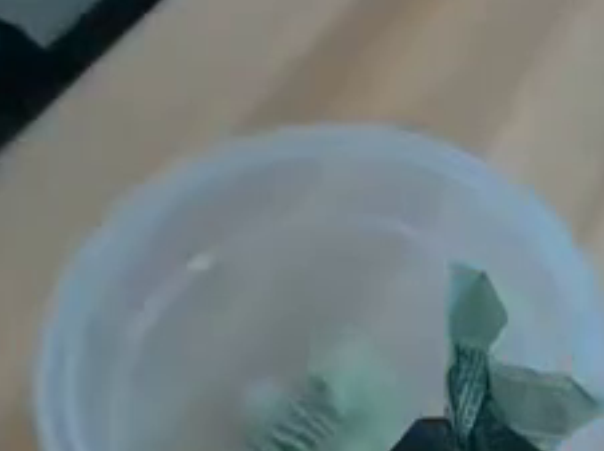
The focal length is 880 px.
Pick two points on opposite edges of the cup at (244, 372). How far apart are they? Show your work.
Physical span ≈ 10.6 cm
Opposite edges: (40, 447), (577, 251)
Span in the image = √((577 - 40)² + (447 - 251)²) = 572 px
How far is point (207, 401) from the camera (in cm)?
22.2
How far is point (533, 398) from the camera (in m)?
0.110
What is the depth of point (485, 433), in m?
0.101
